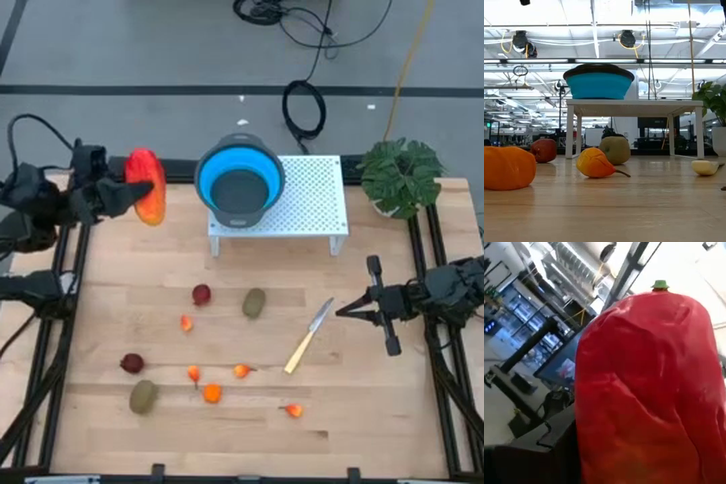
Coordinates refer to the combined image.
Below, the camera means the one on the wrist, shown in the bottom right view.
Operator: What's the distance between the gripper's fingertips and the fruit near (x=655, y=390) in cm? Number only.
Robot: 4.1
